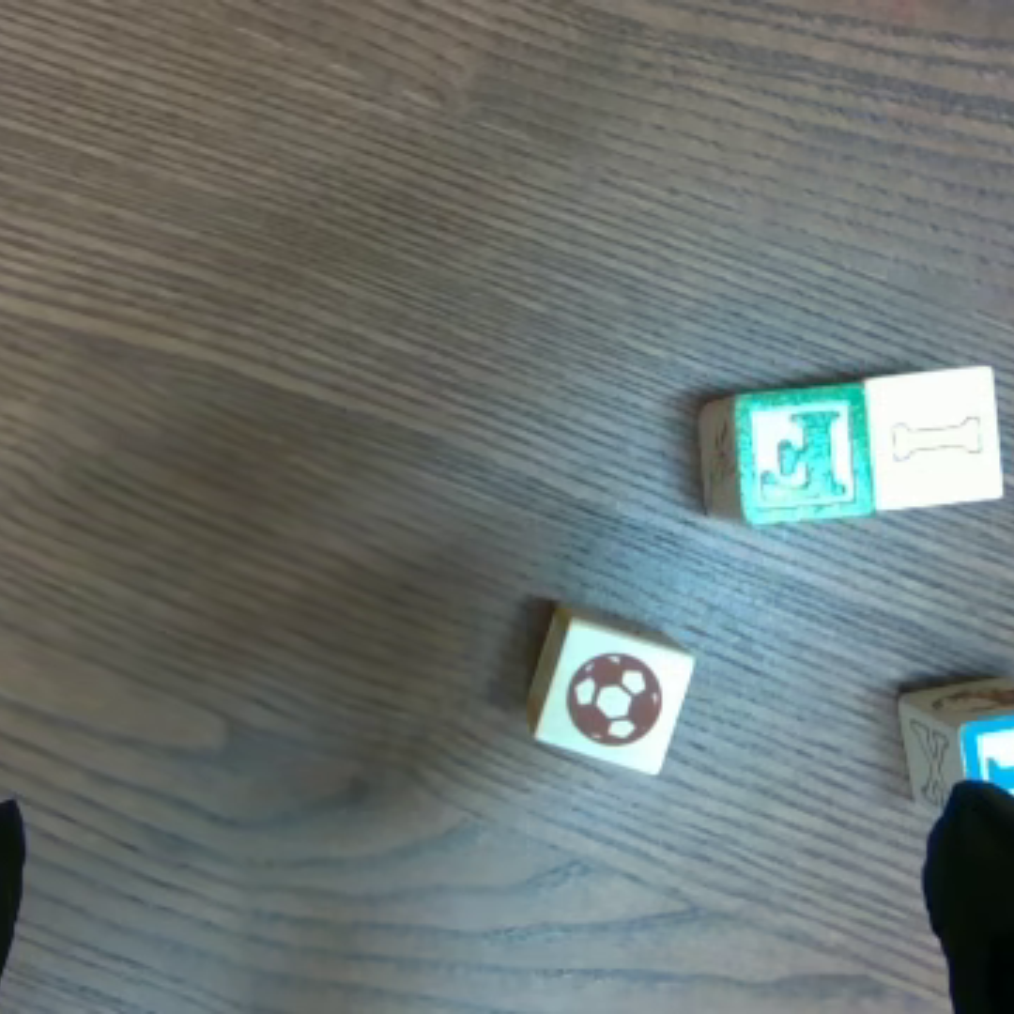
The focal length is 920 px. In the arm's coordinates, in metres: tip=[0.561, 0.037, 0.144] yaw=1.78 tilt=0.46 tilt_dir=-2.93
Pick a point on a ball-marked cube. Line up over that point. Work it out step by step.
Ball-marked cube: pixel (609, 688)
Going straight down, the gripper lands at: (434, 638)
Gap right in the image ≈ 0.041 m
Gap up in the image ≈ -0.007 m
Image right, in the arm's axes = (cos(yaw), sin(yaw)) = (cos(1.78), sin(1.78)) = (-0.208, 0.978)
Image up, in the arm's axes = (-sin(yaw), cos(yaw)) = (-0.978, -0.208)
Move = gap right · image right + gap up · image up = 0.041 · (-0.208, 0.978) + (-0.007) · (-0.978, -0.208) = (-0.002, 0.042) m
Goal = tip + move = (0.561, 0.037) + (-0.002, 0.042) = (0.559, 0.079) m
Length of the move = √((-0.002)² + 0.042²) = 0.042 m
Lined up before the move (within 0.02 m)? 0.042 ≥ 0.02, so no
